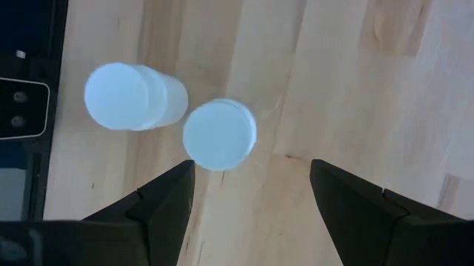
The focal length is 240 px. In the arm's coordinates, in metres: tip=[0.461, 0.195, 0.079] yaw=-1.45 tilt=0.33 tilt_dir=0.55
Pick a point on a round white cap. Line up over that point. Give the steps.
Round white cap: pixel (219, 134)
Where the gripper would land: (264, 147)
Error right in the picture ≈ -0.021 m
Error up in the picture ≈ 0.016 m
Picture right, in the arm's axes = (cos(yaw), sin(yaw)) = (cos(-1.45), sin(-1.45)) = (0.121, -0.993)
Picture up, in the arm's axes = (-sin(yaw), cos(yaw)) = (0.993, 0.121)
Move = error right × picture right + error up × picture up = -0.021 × (0.121, -0.993) + 0.016 × (0.993, 0.121) = (0.013, 0.023) m
New position = tip + move = (0.461, 0.195) + (0.013, 0.023) = (0.474, 0.218) m
Distance to move = √(0.013² + 0.023²) = 0.026 m
Lined up before moving (within 0.02 m)? 0.026 ≥ 0.02, so no
